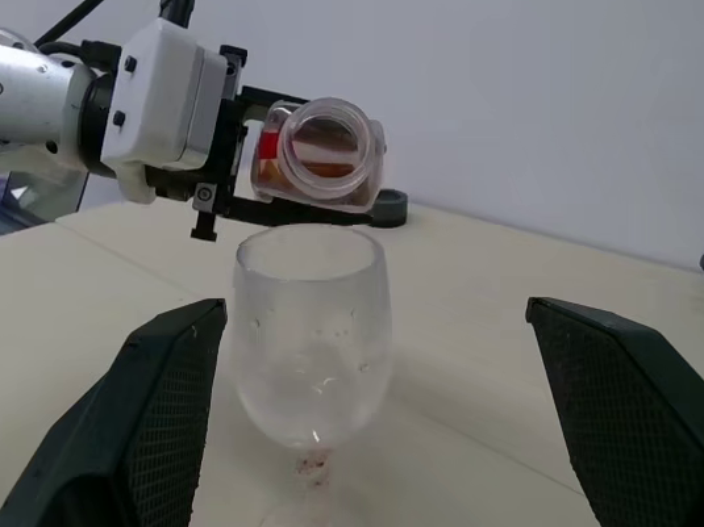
> What is the depth value of the bottle at (316, 151)?
[1] 0.197 metres [2] 0.106 metres [3] 0.686 metres [4] 0.368 metres
[1] 0.197 metres
> Does the surface at (658, 389) lie farther from the camera than the surface at (105, 137)?
[1] No [2] Yes
[1] No
> Check whether the distance from the camera to the surface at (605, 373) exceeds 0.2 metres.
[1] Yes [2] No
[2] No
